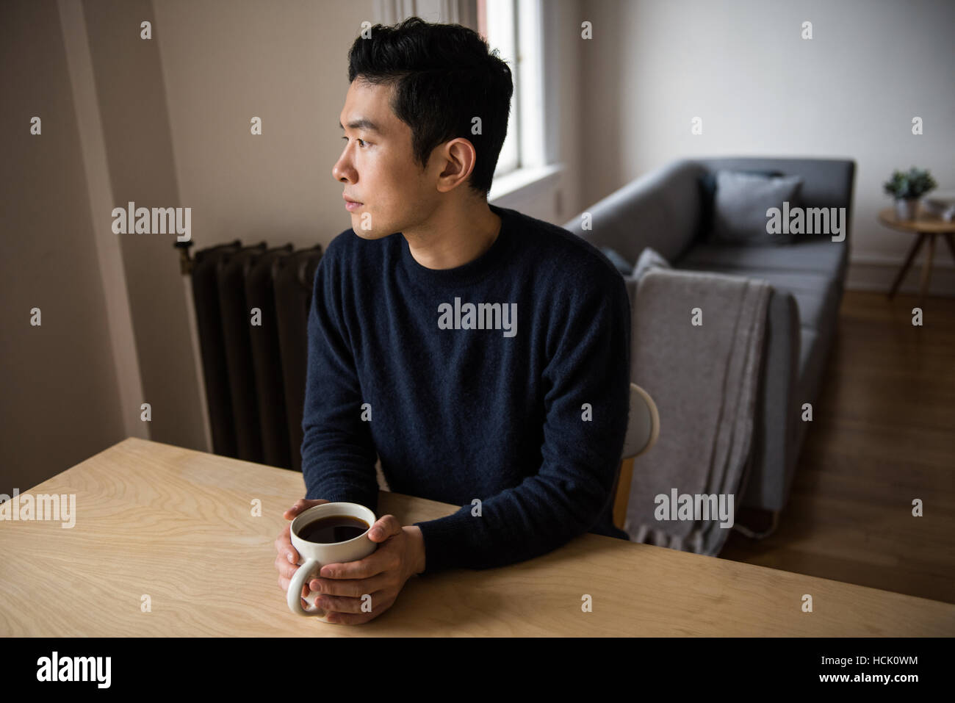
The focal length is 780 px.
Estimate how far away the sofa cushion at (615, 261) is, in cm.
232.8
